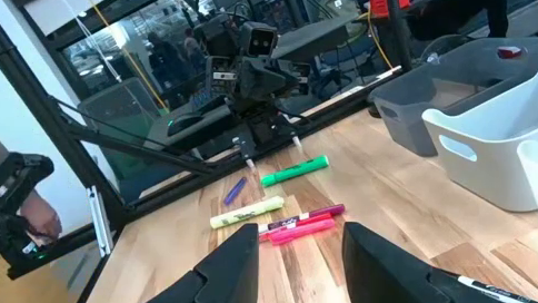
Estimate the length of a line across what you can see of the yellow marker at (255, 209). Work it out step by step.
True span ~ 12.4 cm
Endpoints: (210, 224), (283, 200)
Span in the image = sqrt((283 - 210)**2 + (224 - 200)**2) = 77 px
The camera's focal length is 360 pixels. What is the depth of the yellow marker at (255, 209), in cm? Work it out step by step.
Depth = focal length * true span / span in the image = 360 * 12.4 / 77 = 58.0 cm
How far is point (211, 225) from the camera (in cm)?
57.0
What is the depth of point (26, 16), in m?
3.171
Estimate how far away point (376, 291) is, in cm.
7.9
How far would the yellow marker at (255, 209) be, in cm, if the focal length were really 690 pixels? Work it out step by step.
Depth = focal length * true span / span in the image = 690 * 12.4 / 77 = 111.1 cm
